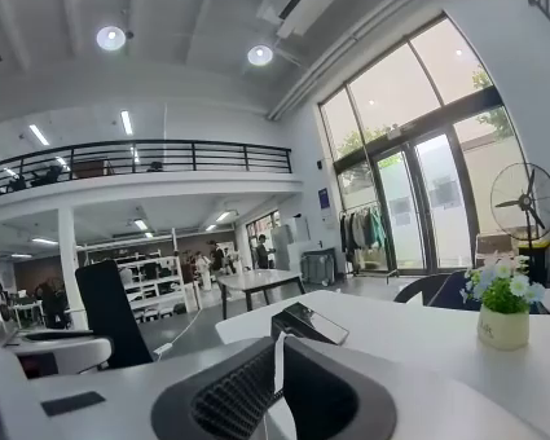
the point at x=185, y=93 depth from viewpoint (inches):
177.2
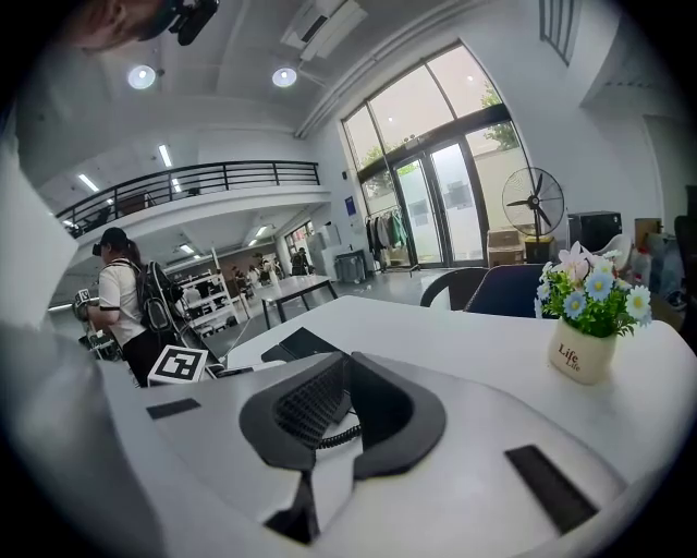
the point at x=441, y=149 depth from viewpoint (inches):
97.2
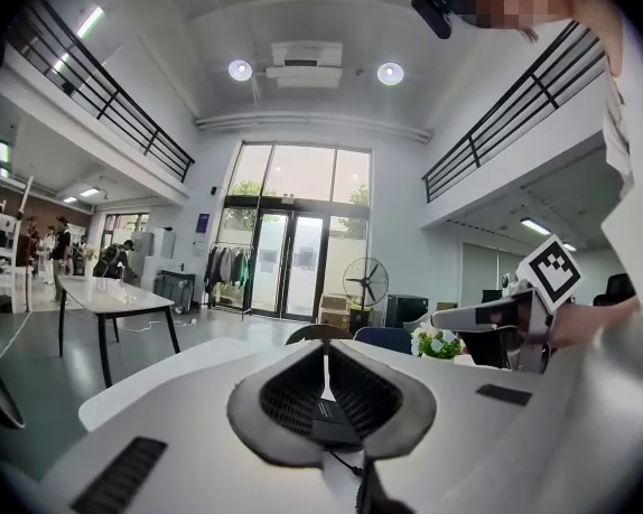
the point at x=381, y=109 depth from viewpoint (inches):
132.0
